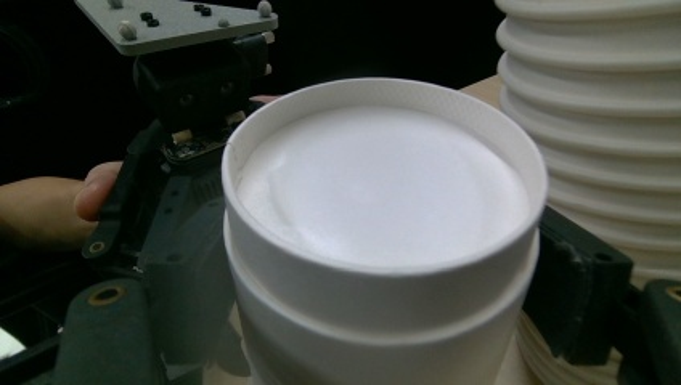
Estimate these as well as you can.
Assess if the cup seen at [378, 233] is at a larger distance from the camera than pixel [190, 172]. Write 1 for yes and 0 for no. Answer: 0
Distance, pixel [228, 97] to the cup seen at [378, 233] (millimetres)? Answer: About 128 mm.
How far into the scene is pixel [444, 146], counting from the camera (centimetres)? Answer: That's 7.7 cm.
